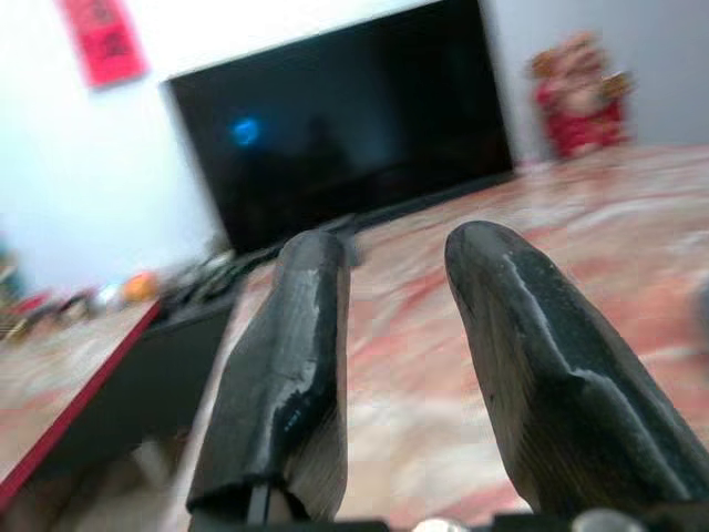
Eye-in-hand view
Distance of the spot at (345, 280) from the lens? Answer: approximately 0.084m
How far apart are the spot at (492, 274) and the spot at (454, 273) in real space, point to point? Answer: approximately 0.024m
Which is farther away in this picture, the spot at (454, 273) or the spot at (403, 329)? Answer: the spot at (403, 329)
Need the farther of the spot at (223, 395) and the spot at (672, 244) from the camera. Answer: the spot at (672, 244)
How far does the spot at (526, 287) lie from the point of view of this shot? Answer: approximately 0.069m
